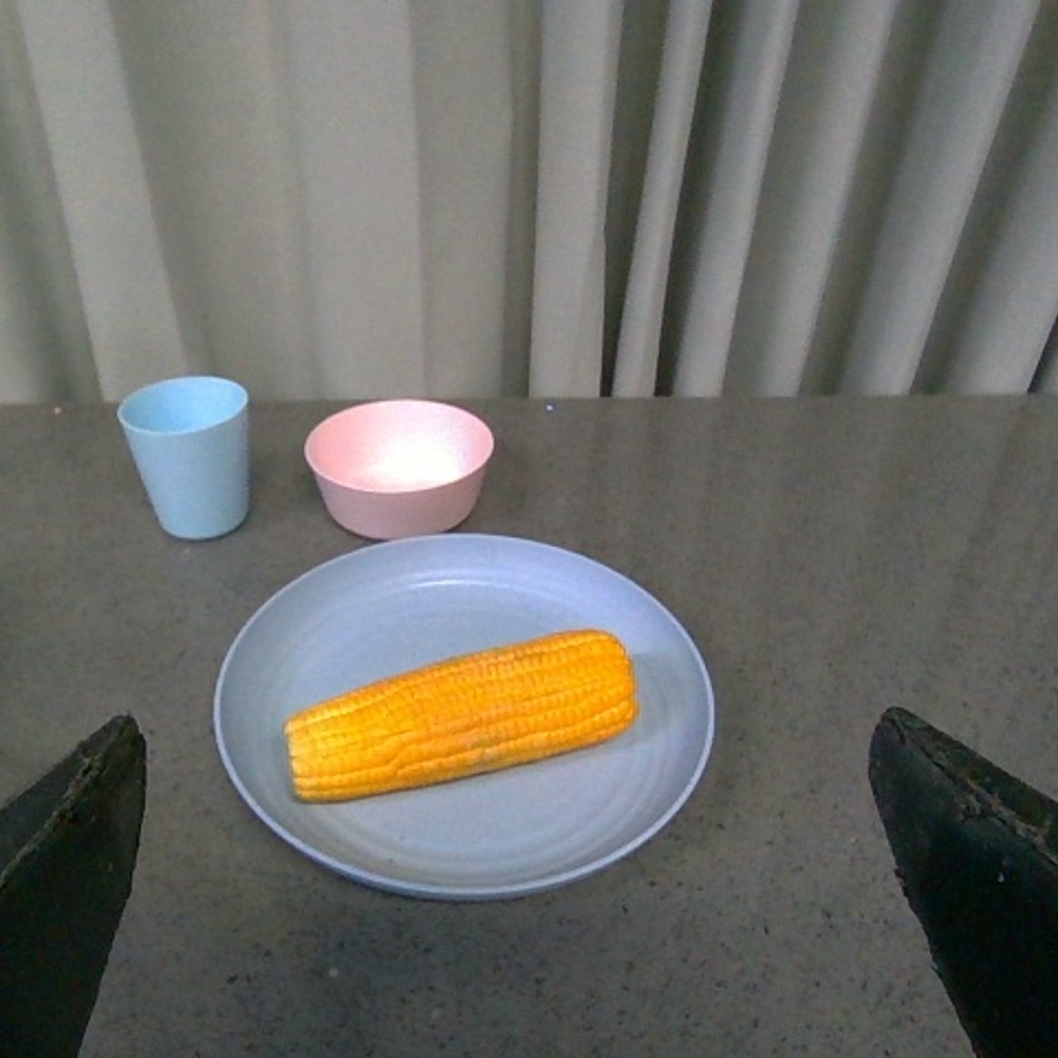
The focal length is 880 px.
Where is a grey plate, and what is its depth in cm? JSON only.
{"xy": [455, 585], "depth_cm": 49.0}
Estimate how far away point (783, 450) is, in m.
0.647
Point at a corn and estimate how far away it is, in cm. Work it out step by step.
Position in the image: (459, 710)
Edges: (290, 758), (633, 678)
Span in pixels = √((633 - 290)² + (758 - 678)²) = 352 px
Physical span ≈ 15.0 cm
Distance = focal length · physical span / span in pixels = 880 · 15.0 / 352 = 37.5 cm
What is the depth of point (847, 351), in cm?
74.0
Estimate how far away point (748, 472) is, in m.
0.619
